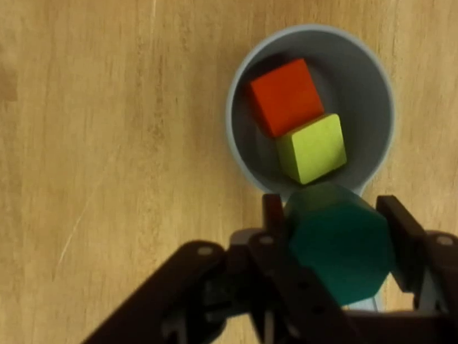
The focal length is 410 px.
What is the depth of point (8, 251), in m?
0.231
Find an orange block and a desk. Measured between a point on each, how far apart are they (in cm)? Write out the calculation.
Orange block: at (286, 97), depth ≈ 22.0 cm
Desk: at (63, 193), depth ≈ 23.3 cm
Difference in the image plane ≈ 13.6 cm
Depth difference = 23.3 − 22.0 = 1.3 cm
Straight-line distance = √(difference in the image plane² + depth difference²) = √(13.6² + 1.3²) = 13.7 cm
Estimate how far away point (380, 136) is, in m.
0.210
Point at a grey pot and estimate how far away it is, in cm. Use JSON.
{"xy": [365, 99], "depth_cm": 22.5}
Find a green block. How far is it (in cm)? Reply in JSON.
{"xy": [342, 244], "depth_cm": 14.4}
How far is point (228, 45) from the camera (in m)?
0.243
